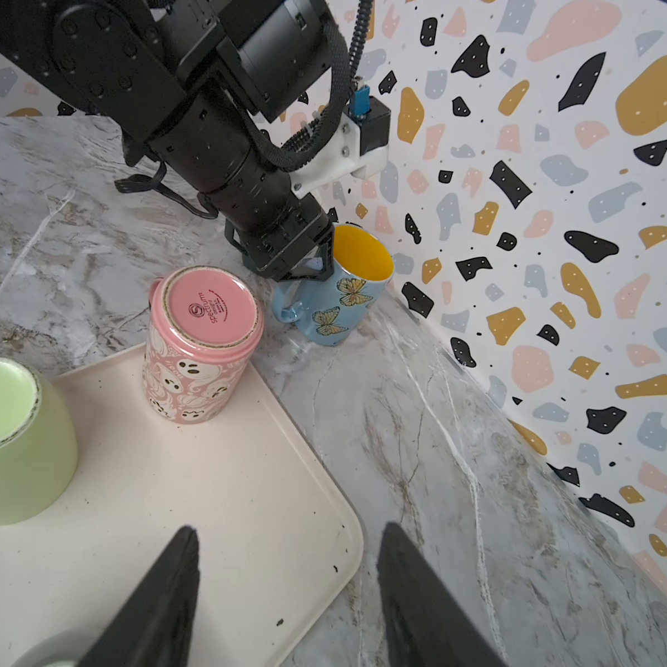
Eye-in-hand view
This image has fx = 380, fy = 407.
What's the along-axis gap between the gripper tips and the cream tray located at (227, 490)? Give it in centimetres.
The cream tray located at (227, 490) is 17.3 cm ahead.
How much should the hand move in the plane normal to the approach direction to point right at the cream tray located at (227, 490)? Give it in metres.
Aligning the claw with the cream tray located at (227, 490) in the end effector's frame takes 0.052 m to the left and 0.178 m down.
